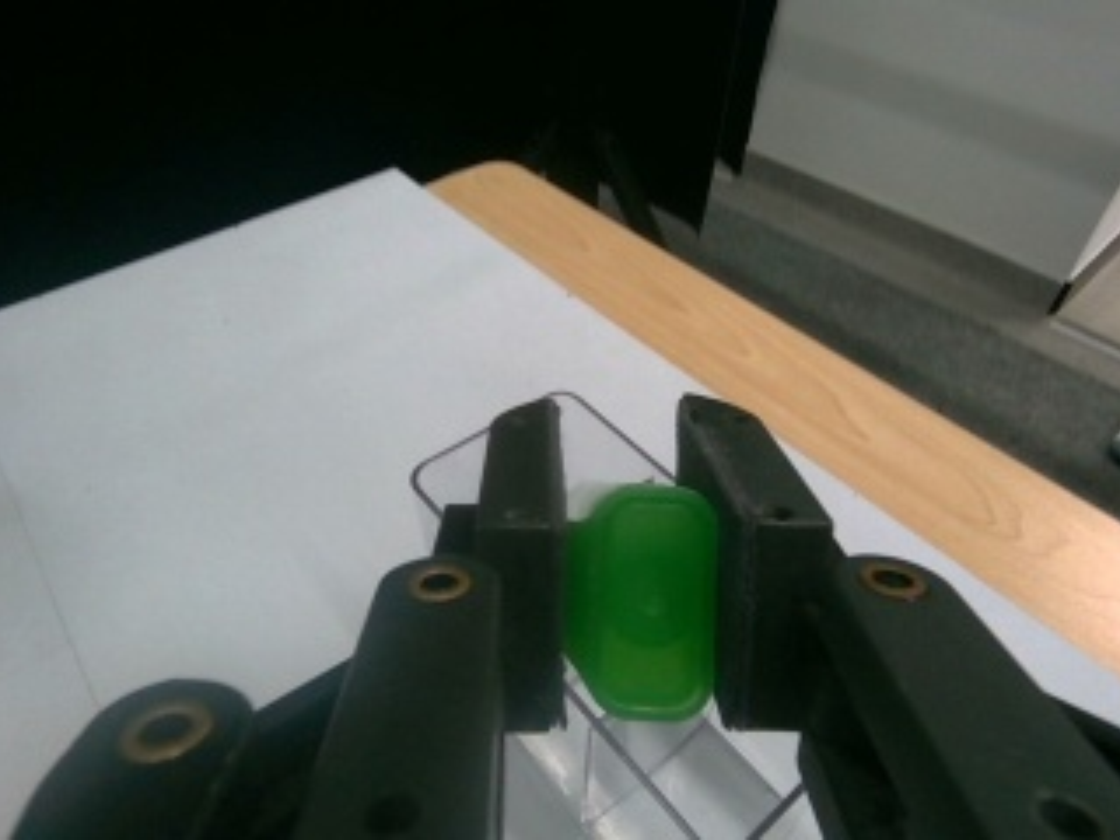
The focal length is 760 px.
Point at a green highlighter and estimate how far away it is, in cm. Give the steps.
Pixel: (642, 547)
Endpoints: (636, 719), (644, 485)
Span in pixels = √((644 − 636)² + (719 − 485)²) = 234 px
Physical span ≈ 2.6 cm
Depth = focal length × physical span / span in pixels = 760 × 2.6 / 234 = 8.4 cm
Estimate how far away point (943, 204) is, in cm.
146.2
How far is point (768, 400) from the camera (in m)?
0.41
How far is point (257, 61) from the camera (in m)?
0.81
